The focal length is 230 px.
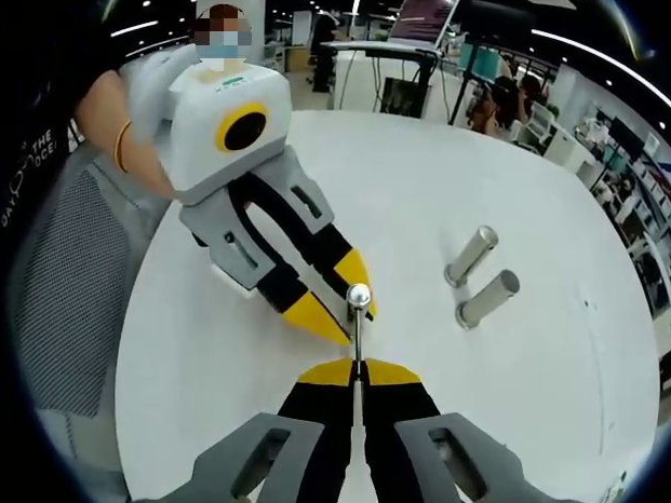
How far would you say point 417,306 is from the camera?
182 millimetres

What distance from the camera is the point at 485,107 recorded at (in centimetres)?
142.5

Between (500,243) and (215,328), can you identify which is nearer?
(215,328)

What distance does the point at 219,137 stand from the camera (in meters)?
0.080

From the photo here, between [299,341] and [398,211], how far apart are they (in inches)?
6.85

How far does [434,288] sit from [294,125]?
376mm

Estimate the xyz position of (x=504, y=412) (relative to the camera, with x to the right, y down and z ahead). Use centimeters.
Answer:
(14.2, 13.8, 11.7)

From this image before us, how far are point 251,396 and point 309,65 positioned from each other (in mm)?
4860

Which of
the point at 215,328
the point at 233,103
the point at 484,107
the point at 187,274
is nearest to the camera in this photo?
the point at 233,103

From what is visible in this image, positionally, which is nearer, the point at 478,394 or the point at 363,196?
the point at 478,394

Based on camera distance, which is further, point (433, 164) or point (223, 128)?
point (433, 164)

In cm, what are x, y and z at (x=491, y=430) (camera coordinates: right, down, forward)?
(12.6, 14.7, 11.0)

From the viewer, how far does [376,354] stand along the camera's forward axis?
157 mm

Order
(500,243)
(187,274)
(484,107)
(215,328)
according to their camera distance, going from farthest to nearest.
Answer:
1. (484,107)
2. (500,243)
3. (187,274)
4. (215,328)

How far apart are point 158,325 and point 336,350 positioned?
16.7cm

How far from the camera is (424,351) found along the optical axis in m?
0.158

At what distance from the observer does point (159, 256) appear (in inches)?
7.99

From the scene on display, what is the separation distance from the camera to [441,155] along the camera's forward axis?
0.344 meters

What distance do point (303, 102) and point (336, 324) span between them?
309.4 centimetres

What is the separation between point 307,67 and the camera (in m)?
3.379

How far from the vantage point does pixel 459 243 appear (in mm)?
226

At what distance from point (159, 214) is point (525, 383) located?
0.473 m

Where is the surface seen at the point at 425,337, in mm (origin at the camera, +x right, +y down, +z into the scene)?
(72, 69, 165)
